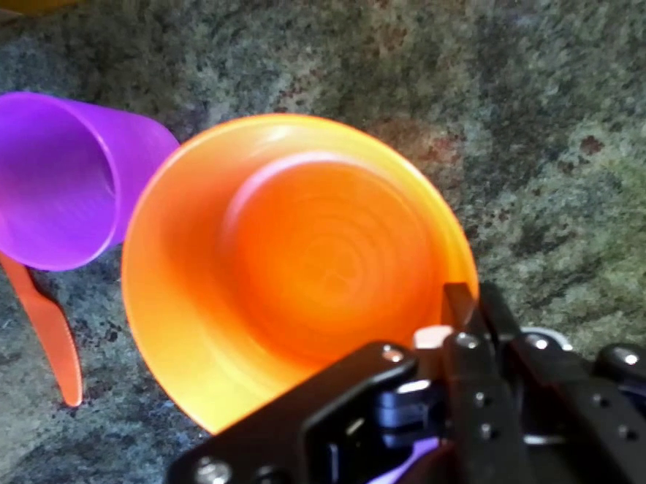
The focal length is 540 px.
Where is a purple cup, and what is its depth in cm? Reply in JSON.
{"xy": [60, 158], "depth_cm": 28.2}
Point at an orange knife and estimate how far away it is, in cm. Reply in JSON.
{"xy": [43, 311], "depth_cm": 34.6}
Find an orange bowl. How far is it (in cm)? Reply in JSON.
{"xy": [297, 249], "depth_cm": 21.2}
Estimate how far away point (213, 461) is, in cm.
8.8
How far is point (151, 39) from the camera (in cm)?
29.2
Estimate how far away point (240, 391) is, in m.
0.207
